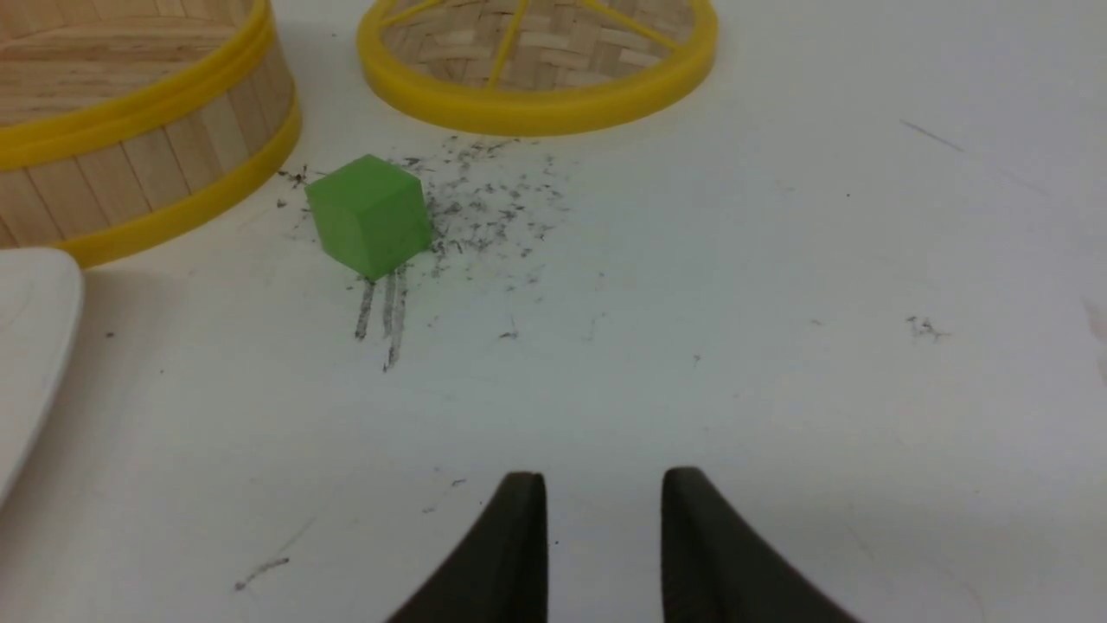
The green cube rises 3.4 centimeters from the table.
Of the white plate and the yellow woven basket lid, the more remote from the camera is the yellow woven basket lid.
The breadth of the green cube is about 5.0 centimeters.
